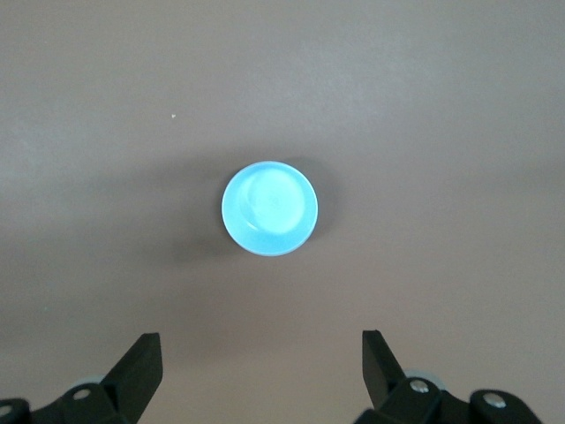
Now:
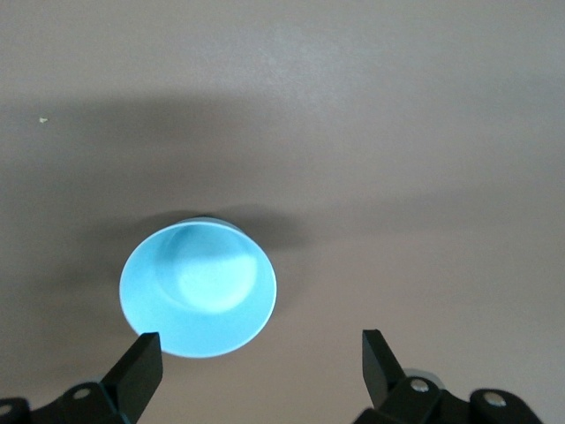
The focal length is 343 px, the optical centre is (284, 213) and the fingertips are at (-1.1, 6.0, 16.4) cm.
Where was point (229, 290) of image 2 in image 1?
[287, 219]
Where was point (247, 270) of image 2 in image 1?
[299, 204]
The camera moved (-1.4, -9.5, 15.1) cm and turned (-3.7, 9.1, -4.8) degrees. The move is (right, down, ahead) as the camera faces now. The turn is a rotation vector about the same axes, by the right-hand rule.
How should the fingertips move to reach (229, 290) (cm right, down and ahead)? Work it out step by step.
Match in image 1: (287, 219)
Lens distortion: small
Corrected for the turn = (287, 219) rotated by (3.7, -9.1, 4.8) degrees = (233, 195)
Parallax in y = 195 − 290 = -95 px
Pixels from centre = 195 − 213 = -18 px
Depth = (focal length × move down − pixels from centre × move ahead) / parallax = (343 × (-9.5) − (-18) × 15.1) / (-95) = (-3258.5 − (-271.8)) / (-95) = -2986.7 / (-95) = 31.4 cm
Right of the camera = (x − centre x) × depth / focal length = (229 − 284) × 31.4 / 343 = -5.0 cm
Down from the camera = (y − centre y) × depth / focal length = (290 − 213) × 31.4 / 343 = 7.0 cm
Offset = (right, down, depth) − fingertips = (-5.0, 7.0, 31.4) − (-1.1, 6.0, 16.4) = (-3.9, 1.0, 15.0) cm
Is that point where the fingertips would close? no
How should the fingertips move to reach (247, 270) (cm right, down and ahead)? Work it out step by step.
Match in image 1: (299, 204)
Lens distortion: small
Corrected for the turn = (299, 204) rotated by (3.7, -9.1, 4.8) degrees = (246, 181)
Parallax in y = 181 − 270 = -89 px
Pixels from centre = 181 − 213 = -32 px
Depth = (focal length × move down − pixels from centre × move ahead) / parallax = (343 × (-9.5) − (-32) × 15.1) / (-89) = (-3258.5 − (-483.2)) / (-89) = -2775.3 / (-89) = 31.2 cm
Right of the camera = (x − centre x) × depth / focal length = (247 − 284) × 31.2 / 343 = -3.4 cm
Down from the camera = (y − centre y) × depth / focal length = (270 − 213) × 31.2 / 343 = 5.2 cm
Offset = (right, down, depth) − fingertips = (-3.4, 5.2, 31.2) − (-1.1, 6.0, 16.4) = (-2.3, -0.8, 14.8) cm
Is that point where the fingertips would close? no
